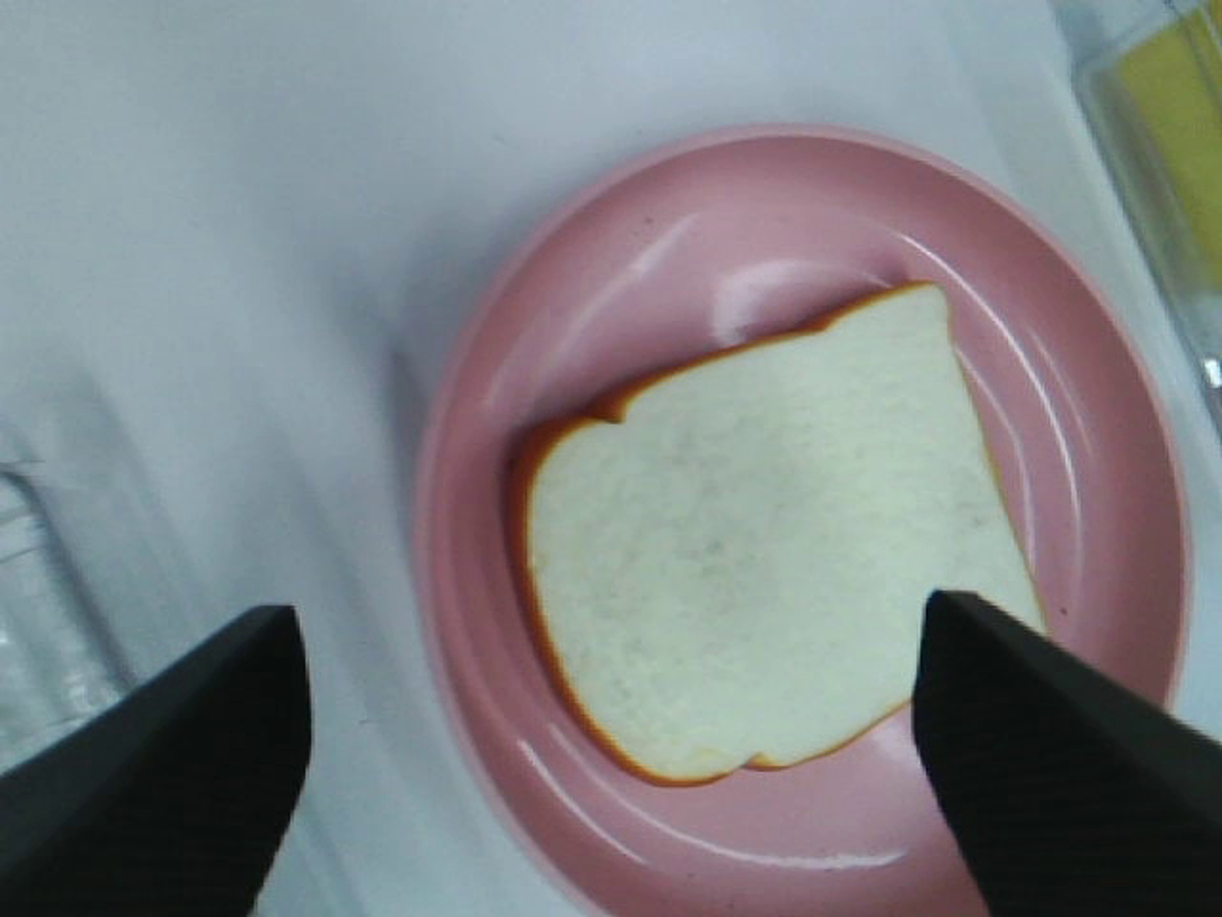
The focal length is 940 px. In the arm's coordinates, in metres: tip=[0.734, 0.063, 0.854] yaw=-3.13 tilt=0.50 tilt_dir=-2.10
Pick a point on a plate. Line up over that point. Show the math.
Plate: pixel (732, 234)
Where the gripper would land: (474, 574)
Error right in the picture ≈ 0.069 m
Error up in the picture ≈ 0.090 m
Picture right, in the arm's axes = (cos(yaw), sin(yaw)) = (cos(-3.13), sin(-3.13)) = (-1.000, -0.012)
Picture up, in the arm's axes = (-sin(yaw), cos(yaw)) = (0.012, -1.000)
Move = error right · picture right + error up · picture up = 0.069 · (-1.000, -0.012) + 0.090 · (0.012, -1.000) = (-0.068, -0.091) m
Target = tip + move = (0.734, 0.063) + (-0.068, -0.091) = (0.666, -0.028) m
Distance to move = √((-0.068)² + (-0.091)²) = 0.114 m
Already lined up (within 0.02 m)? 0.114 ≥ 0.02, so no
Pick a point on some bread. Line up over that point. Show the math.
Bread: pixel (736, 535)
Where the gripper would land: (474, 574)
Error right in the picture ≈ 0.062 m
Error up in the picture ≈ 0.010 m
Picture right, in the arm's axes = (cos(yaw), sin(yaw)) = (cos(-3.13), sin(-3.13)) = (-1.000, -0.012)
Picture up, in the arm's axes = (-sin(yaw), cos(yaw)) = (0.012, -1.000)
Move = error right · picture right + error up · picture up = 0.062 · (-1.000, -0.012) + 0.010 · (0.012, -1.000) = (-0.062, -0.011) m
Target = tip + move = (0.734, 0.063) + (-0.062, -0.011) = (0.672, 0.052) m
Distance to move = √((-0.062)² + (-0.011)²) = 0.063 m
Already lined up (within 0.02 m)? 0.063 ≥ 0.02, so no
